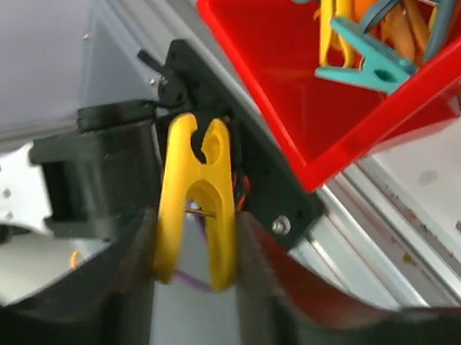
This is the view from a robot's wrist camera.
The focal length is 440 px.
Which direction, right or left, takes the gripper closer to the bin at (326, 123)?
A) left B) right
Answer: B
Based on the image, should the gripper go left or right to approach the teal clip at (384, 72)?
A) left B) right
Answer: B
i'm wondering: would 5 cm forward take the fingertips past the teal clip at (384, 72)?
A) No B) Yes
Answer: A
